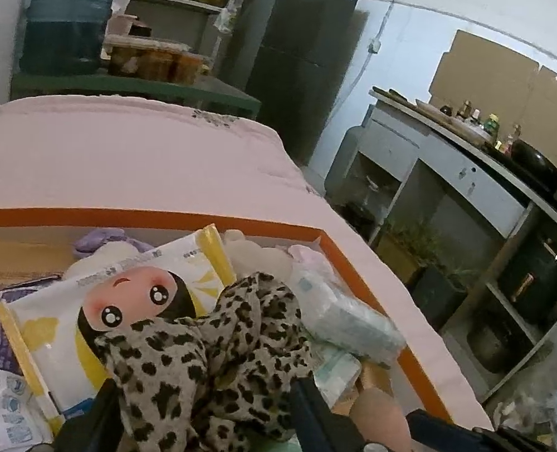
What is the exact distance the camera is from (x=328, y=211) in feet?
1.565

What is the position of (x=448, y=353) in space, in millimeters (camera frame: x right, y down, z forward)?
(182, 119, 307)

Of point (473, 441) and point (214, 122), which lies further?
point (214, 122)

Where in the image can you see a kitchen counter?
(494, 169)

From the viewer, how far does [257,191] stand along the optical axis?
1.427 feet

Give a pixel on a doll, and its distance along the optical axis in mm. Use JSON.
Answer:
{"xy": [137, 297], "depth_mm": 130}

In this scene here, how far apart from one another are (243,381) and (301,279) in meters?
0.111

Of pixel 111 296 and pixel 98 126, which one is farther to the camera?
pixel 98 126

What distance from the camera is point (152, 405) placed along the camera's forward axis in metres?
0.084

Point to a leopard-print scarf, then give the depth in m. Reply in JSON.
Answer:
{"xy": [210, 386], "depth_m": 0.104}

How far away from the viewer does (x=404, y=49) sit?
1.910 meters

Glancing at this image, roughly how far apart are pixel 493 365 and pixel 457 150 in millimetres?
799

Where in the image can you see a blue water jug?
(71, 13)

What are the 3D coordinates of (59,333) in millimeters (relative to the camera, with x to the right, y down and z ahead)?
(-80, 38, 103)

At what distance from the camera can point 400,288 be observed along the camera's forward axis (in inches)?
14.78

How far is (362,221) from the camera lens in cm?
164.4

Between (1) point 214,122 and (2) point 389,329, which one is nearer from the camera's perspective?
(2) point 389,329

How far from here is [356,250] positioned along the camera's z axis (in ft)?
1.346

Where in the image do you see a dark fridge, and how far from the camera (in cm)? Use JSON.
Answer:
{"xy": [293, 52], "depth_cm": 205.7}

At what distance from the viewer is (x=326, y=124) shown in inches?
99.35

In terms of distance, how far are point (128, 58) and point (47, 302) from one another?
1.049 metres

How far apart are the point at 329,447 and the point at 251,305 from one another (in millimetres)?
64
